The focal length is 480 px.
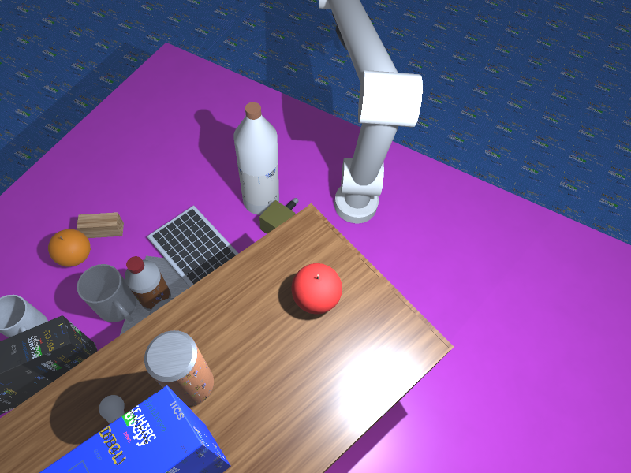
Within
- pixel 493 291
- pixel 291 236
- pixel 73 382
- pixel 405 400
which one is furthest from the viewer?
pixel 493 291

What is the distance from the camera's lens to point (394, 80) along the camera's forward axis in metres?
0.718

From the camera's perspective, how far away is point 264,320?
65.1cm

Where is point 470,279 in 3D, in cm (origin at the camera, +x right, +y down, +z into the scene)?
(35.4, 9.8, 110.4)

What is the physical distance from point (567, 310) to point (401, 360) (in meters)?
0.633

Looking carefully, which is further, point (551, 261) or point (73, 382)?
point (551, 261)

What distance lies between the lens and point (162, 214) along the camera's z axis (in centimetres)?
114.9

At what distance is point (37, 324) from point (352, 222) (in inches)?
27.66

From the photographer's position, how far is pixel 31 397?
1.932 ft

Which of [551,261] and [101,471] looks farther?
[551,261]

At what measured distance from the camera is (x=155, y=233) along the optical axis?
110.2 centimetres

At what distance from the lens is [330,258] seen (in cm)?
70.2

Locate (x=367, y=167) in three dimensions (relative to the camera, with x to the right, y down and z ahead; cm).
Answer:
(10.2, -13.6, 94.9)

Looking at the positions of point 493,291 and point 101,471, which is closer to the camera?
point 101,471

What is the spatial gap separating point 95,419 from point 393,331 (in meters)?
0.387

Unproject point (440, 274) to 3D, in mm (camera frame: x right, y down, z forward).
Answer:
(286, 88, 1106)

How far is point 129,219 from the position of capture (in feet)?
3.736

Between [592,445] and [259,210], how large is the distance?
84.6 cm

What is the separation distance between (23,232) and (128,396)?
706mm

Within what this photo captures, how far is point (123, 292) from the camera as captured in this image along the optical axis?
96.0cm

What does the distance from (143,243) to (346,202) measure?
18.87 inches

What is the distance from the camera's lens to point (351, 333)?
648 mm

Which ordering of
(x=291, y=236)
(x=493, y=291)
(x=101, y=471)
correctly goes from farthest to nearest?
(x=493, y=291) → (x=291, y=236) → (x=101, y=471)
